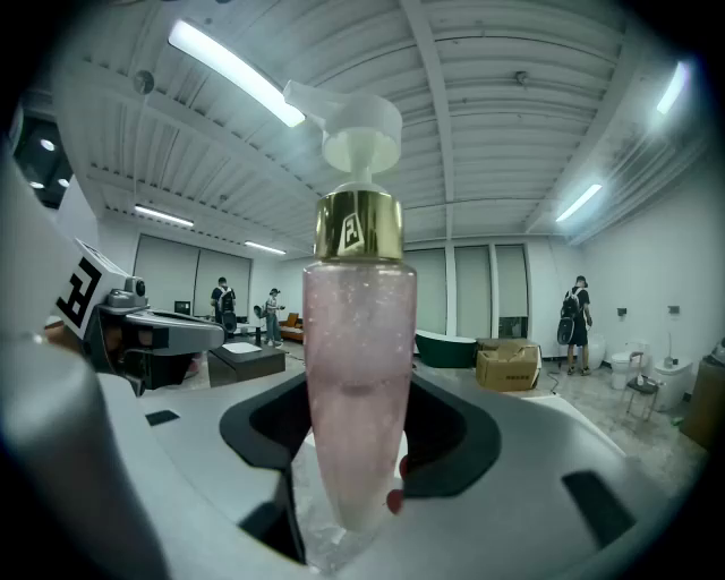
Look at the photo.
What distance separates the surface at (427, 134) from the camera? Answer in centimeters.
134.6

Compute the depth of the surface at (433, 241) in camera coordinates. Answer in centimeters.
385.2

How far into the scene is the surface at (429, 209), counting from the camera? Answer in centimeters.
278.7

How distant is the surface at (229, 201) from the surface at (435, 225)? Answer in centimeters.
407.0

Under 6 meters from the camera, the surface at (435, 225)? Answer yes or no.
Yes.

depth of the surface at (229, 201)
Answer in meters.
2.393

